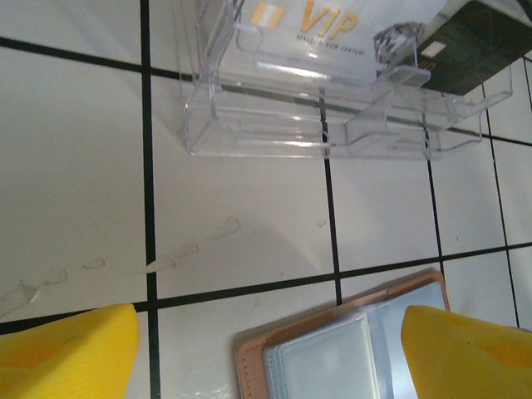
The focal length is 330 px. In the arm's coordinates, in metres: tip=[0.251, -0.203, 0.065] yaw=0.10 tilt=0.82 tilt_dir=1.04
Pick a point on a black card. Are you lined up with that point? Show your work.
Black card: pixel (480, 41)
Where the gripper would land if lowered vertically: (197, 300)
Offset right in the picture ≈ 0.126 m
Offset up in the picture ≈ 0.130 m
Picture right, in the arm's axes = (cos(yaw), sin(yaw)) = (cos(0.10), sin(0.10)) = (0.995, 0.100)
Picture up, in the arm's axes = (-sin(yaw), cos(yaw)) = (-0.100, 0.995)
Move = offset right × picture right + offset up × picture up = 0.126 × (0.995, 0.100) + 0.130 × (-0.100, 0.995) = (0.112, 0.142) m
New position = tip + move = (0.251, -0.203) + (0.112, 0.142) = (0.363, -0.061) m
Distance to move = √(0.112² + 0.142²) = 0.181 m
Lined up (within 0.02 m)? 0.181 ≥ 0.02, so no
